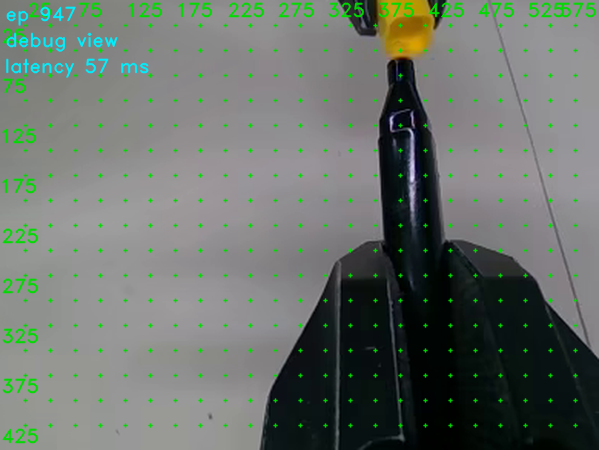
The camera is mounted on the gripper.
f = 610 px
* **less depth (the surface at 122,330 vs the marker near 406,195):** The marker near 406,195.
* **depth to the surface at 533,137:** 31.5cm.
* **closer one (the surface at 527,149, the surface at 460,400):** The surface at 460,400.
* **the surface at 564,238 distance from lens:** 29.1cm.
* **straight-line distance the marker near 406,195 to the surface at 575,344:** 3.8cm.
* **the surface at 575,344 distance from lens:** 6.5cm.
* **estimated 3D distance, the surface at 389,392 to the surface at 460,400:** 1.9cm.
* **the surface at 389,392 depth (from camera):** 6.1cm.
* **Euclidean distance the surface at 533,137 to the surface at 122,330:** 22.8cm.
